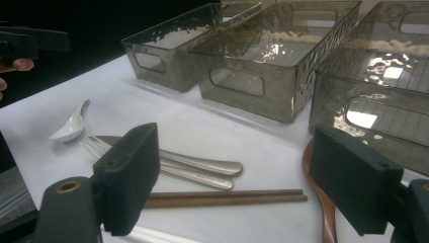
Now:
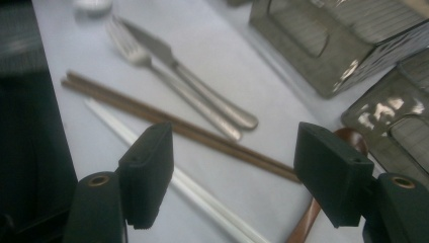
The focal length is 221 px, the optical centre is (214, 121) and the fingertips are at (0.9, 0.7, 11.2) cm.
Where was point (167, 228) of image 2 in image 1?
out of view
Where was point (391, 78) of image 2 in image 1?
[319, 82]
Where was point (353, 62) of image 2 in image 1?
[289, 85]
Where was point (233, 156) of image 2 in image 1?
[233, 204]
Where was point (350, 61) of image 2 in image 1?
[287, 85]
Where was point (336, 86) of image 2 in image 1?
[292, 110]
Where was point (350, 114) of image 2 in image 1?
[313, 125]
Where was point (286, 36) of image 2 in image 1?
[237, 93]
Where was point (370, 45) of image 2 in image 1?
[292, 67]
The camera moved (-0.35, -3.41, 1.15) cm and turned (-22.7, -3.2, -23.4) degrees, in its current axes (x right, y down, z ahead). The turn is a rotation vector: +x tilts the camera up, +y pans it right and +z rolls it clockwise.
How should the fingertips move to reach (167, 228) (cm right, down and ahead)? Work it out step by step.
In image 1: out of view, so can't triangulate
Depth by eye ~ 17.0 cm
Right of the camera = (x - centre x) * depth / focal length = (167 - 214) * 17.0 / 221 = -3.6 cm
Down from the camera = (y - centre y) * depth / focal length = (228 - 121) * 17.0 / 221 = 8.2 cm
From the fingertips = (right, down, depth) - fingertips = (-3.6, 8.2, 17.0) - (0.9, 0.7, 11.2) = (-4.5, 7.5, 5.8) cm
Would closing now pinch that exact spot? no
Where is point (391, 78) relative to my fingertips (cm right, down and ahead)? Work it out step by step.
In image 1: (319, 82)
Lens distortion: small
With the camera's turn undone = (319, 82) rotated by (22.7, 3.2, 23.4) degrees = (376, 38)
Shift in y = 38 - 78 = -40 px
Pixels from centre = 38 - 121 = -83 px
Depth = (focal length * move down - pixels from centre * move ahead) / shift = (221 * (-3.41) - (-83) * 1.15) / (-40) = (-753.61 - (-95.45)) / (-40) = -658.16 / (-40) = 16.5 cm
Right of the camera ~ 13.4 cm
Down from the camera ~ -3.3 cm
From the fingertips = (right, down, depth) - fingertips = (13.4, -3.3, 16.5) - (0.9, 0.7, 11.2) = (12.5, -4.0, 5.3) cm
Would closing now pinch that exact spot? no
